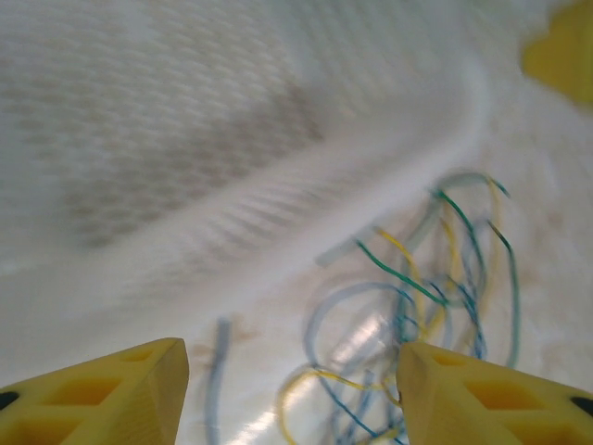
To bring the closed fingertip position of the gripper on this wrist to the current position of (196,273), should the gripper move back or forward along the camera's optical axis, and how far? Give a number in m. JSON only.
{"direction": "forward", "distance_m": 0.142}

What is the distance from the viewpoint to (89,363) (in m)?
0.08

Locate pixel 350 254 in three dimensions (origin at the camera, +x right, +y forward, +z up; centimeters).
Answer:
(4.5, 27.4, -2.2)

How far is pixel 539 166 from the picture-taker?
0.35m

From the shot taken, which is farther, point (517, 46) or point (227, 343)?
point (517, 46)

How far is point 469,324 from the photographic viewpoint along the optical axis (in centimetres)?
30.7

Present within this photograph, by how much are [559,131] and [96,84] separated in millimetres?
410

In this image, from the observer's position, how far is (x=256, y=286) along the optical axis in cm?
24.8

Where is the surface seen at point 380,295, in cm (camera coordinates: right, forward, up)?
(6.9, 28.0, -5.3)

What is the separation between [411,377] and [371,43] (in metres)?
0.28

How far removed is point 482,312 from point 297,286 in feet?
0.57

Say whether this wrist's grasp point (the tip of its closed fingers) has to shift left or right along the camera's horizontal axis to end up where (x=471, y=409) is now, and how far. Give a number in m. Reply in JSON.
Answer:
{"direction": "right", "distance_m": 0.030}

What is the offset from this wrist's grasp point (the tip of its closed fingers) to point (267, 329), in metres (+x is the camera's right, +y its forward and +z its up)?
(-0.017, 0.155, -0.037)

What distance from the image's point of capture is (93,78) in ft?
0.71

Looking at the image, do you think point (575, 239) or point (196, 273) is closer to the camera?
point (196, 273)

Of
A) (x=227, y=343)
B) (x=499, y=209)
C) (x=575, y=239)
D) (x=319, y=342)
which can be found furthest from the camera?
(x=575, y=239)

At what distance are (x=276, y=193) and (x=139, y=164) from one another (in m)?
0.09

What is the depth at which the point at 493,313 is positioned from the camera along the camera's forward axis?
31.6 cm

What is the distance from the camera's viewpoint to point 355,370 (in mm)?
269

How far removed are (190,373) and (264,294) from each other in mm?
68

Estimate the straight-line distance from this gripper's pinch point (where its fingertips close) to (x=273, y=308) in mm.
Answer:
160

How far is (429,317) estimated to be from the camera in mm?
293

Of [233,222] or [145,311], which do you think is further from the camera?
[233,222]

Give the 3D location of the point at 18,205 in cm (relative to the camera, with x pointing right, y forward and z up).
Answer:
(-15.4, 20.4, 1.1)

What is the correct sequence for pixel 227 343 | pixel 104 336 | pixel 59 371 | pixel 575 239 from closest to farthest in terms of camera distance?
pixel 59 371 < pixel 104 336 < pixel 227 343 < pixel 575 239

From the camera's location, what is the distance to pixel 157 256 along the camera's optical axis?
8.97 inches

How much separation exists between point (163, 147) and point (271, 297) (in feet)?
0.39
